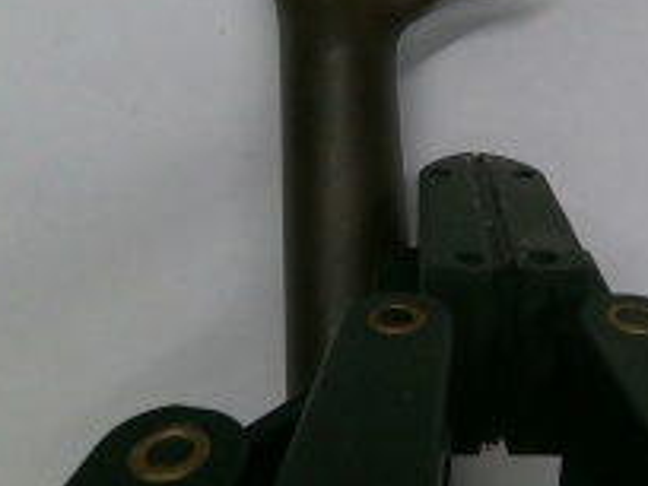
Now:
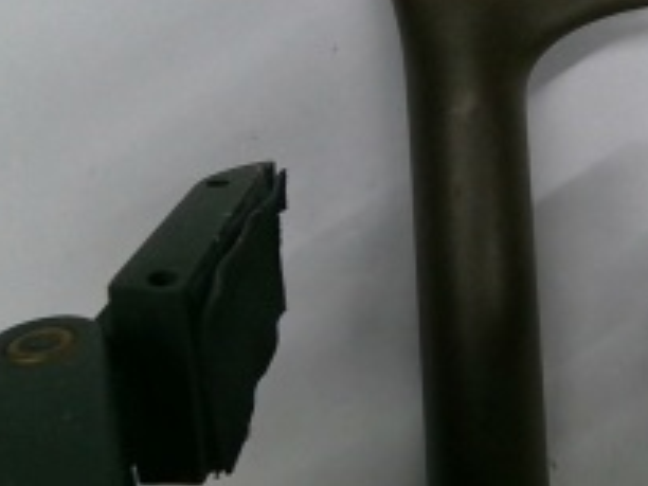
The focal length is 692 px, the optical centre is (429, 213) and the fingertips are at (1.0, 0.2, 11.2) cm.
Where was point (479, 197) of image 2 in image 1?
[347, 135]
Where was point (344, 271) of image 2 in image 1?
[217, 240]
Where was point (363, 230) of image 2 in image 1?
[238, 200]
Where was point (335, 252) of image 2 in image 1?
[209, 222]
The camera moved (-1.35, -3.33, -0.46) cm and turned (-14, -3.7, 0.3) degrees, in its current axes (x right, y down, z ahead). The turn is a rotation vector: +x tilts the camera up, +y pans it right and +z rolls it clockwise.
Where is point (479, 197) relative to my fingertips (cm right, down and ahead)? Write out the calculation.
Same point in image 1: (347, 135)
Lens distortion: small
Corrected for the turn = (347, 135) rotated by (14, 3.7, -0.3) degrees = (388, -43)
Parallax in y = -43 − 197 = -240 px
Pixels from centre = -43 − 213 = -256 px
Depth = (focal length × move down − pixels from centre × move ahead) / parallax = (692 × (-3.33) − (-256) × (-0.46)) / (-240) = (-2304.36 − 117.76) / (-240) = -2422.12 / (-240) = 10.1 cm
Right of the camera = (x − centre x) × depth / focal length = (479 − 429) × 10.1 / 692 = 0.7 cm
Down from the camera = (y − centre y) × depth / focal length = (197 − 213) × 10.1 / 692 = -0.2 cm
From the fingertips = (right, down, depth) − fingertips = (0.7, -0.2, 10.1) − (1.0, 0.2, 11.2) = (-0.3, -0.4, -1.1) cm
Between the fingers? yes
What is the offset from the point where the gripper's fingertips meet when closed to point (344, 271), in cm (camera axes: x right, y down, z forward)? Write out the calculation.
Same point in image 1: (217, 240)
Lens distortion: small
Corrected for the turn = (217, 240) rotated by (14, 3.7, -0.3) degrees = (261, 71)
Parallax in y = 71 − 271 = -200 px
Pixels from centre = 71 − 213 = -142 px
Depth = (focal length × move down − pixels from centre × move ahead) / parallax = (692 × (-3.33) − (-142) × (-0.46)) / (-200) = (-2304.36 − 65.32) / (-200) = -2369.68 / (-200) = 11.8 cm
Right of the camera = (x − centre x) × depth / focal length = (344 − 429) × 11.8 / 692 = -1.4 cm
Down from the camera = (y − centre y) × depth / focal length = (271 − 213) × 11.8 / 692 = 1.0 cm
From the fingertips = (right, down, depth) − fingertips = (-1.4, 1.0, 11.8) − (1.0, 0.2, 11.2) = (-2.4, 0.8, 0.6) cm
Between the fingers? maybe
